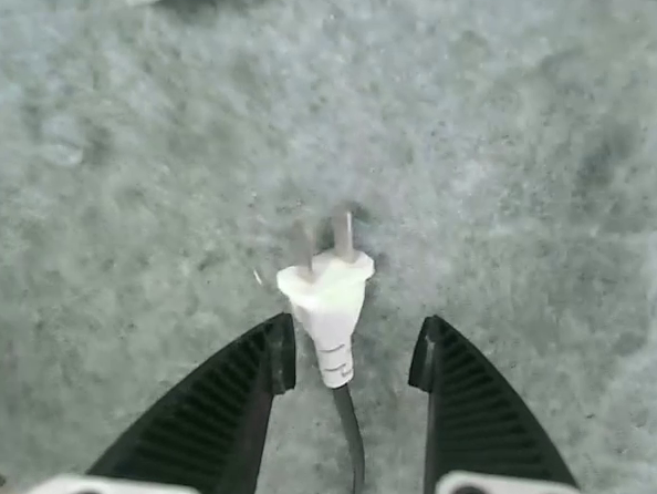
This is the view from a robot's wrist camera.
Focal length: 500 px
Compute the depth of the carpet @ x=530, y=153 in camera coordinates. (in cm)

Seen from the camera, the carpet @ x=530, y=153 lies at a depth of 14 cm.

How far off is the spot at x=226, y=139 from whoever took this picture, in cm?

The spot at x=226, y=139 is at a depth of 13 cm.

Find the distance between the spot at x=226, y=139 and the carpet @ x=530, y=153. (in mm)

The Euclidean distance from the spot at x=226, y=139 to the carpet @ x=530, y=153 measures 82 mm.

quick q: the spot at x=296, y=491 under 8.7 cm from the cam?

No

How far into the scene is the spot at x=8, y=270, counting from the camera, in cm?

The spot at x=8, y=270 lies at roughly 14 cm from the camera.

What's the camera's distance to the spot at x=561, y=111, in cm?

Measured from the camera, the spot at x=561, y=111 is 13 cm away.

